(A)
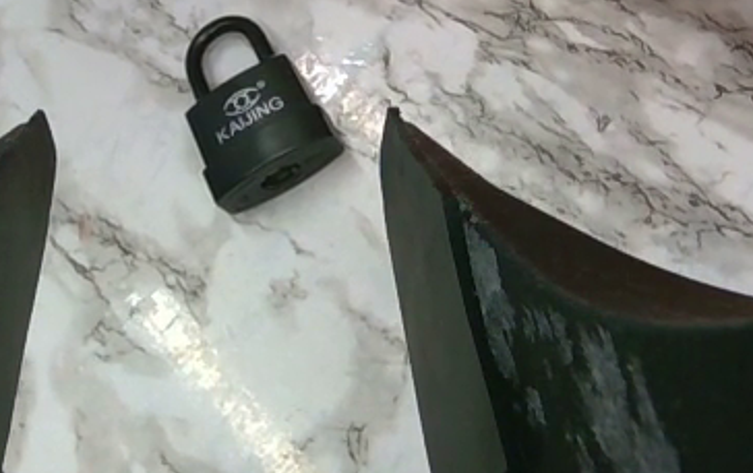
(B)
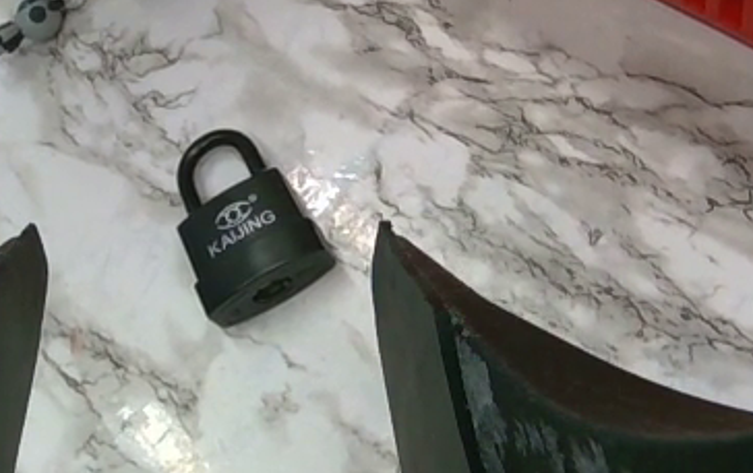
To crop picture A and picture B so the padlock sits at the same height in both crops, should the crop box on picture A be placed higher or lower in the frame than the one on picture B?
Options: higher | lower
higher
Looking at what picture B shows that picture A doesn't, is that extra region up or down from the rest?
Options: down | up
up
